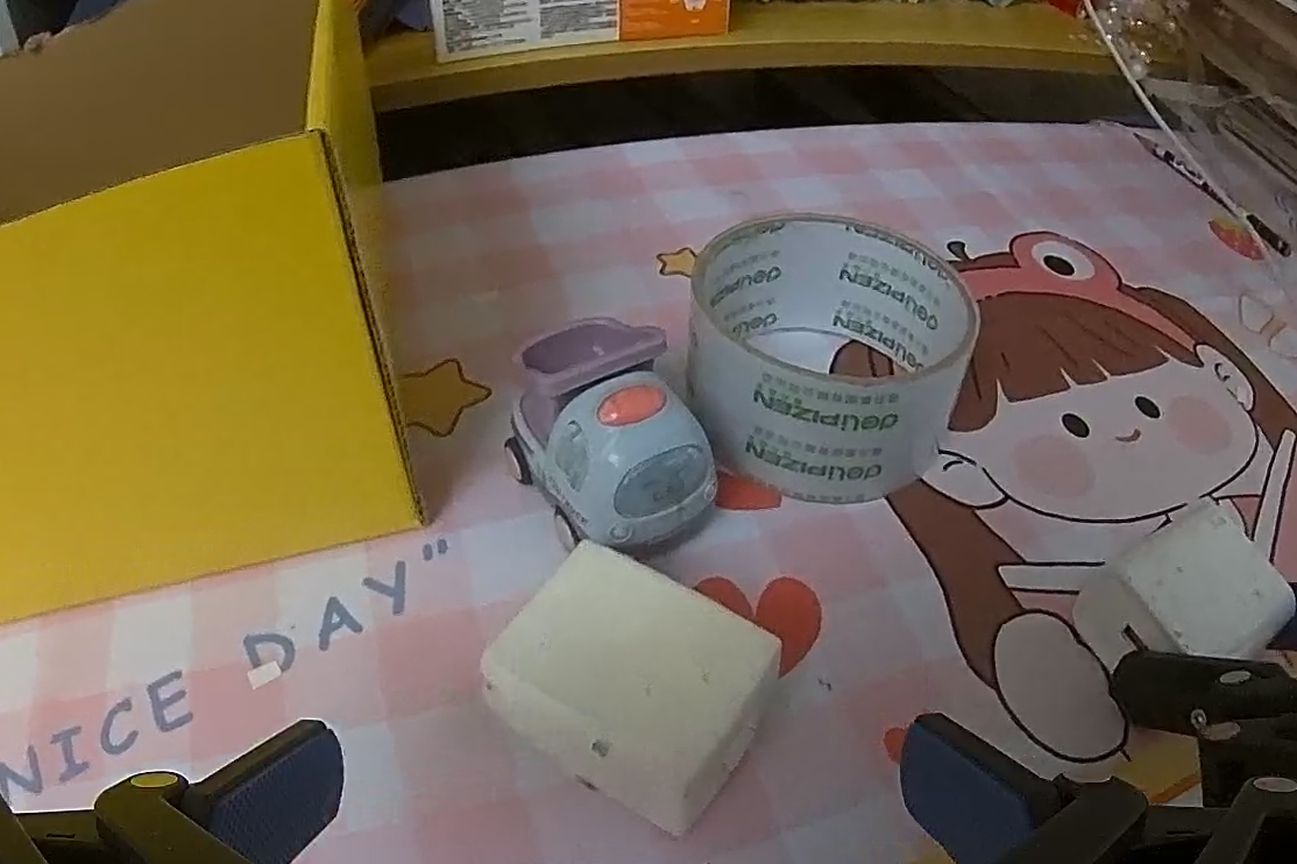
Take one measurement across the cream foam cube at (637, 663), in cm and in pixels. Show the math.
True span ~ 4.6 cm
Opposite edges: (573, 772), (684, 585)
Apparent span = sqrt((684 - 573)**2 + (772 - 585)**2) = 217 px
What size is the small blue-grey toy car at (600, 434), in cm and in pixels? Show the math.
True span ~ 6.3 cm
Opposite edges: (558, 330), (646, 547)
Apparent span = sqrt((646 - 558)**2 + (547 - 330)**2) = 234 px
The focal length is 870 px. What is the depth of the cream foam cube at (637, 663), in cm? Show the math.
Distance = focal length * true span / apparent span = 870 * 4.6 / 217 = 18.4 cm
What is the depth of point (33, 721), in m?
0.192
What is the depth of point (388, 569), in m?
0.226
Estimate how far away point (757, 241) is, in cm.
25.8
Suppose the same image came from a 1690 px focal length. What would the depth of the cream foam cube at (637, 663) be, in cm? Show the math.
Distance = focal length * true span / apparent span = 1690 * 4.6 / 217 = 35.8 cm
